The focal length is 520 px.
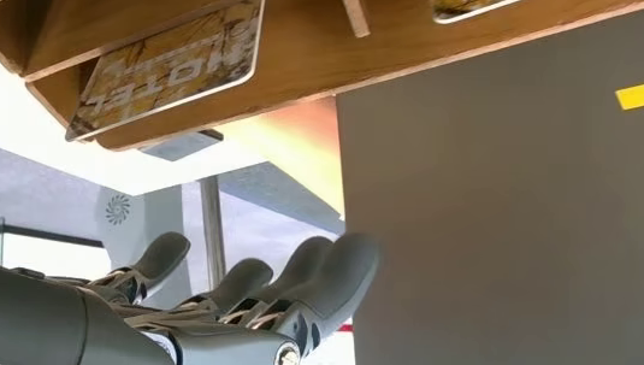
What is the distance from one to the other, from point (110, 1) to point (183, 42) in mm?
37

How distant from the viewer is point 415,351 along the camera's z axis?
24.1 cm

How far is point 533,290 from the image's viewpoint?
238 mm

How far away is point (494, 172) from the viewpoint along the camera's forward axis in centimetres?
27.1

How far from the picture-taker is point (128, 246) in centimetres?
137.3

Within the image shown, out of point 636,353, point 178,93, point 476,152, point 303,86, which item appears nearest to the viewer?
point 178,93

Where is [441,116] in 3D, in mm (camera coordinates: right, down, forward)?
(64, -36, 298)

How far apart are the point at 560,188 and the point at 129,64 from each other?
204 mm

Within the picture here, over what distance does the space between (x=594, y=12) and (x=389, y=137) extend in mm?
174

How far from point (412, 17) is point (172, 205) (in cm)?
141.9

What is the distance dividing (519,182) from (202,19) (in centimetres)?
18.4

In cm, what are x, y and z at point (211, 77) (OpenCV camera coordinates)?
(-2.5, -2.4, 11.5)

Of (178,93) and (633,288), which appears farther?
(633,288)

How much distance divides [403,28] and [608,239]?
15.2 cm

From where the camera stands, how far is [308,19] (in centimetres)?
15.7

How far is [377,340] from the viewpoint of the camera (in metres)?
0.250

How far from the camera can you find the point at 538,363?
223mm

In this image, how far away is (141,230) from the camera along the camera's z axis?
1362 mm

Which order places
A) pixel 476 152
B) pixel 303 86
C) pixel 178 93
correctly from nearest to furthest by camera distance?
pixel 178 93, pixel 303 86, pixel 476 152

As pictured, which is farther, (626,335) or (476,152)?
(476,152)

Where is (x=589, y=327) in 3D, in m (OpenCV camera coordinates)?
(0.106, 0.058, 0.224)

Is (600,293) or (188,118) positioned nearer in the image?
(188,118)

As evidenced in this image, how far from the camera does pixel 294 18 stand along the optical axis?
159 millimetres
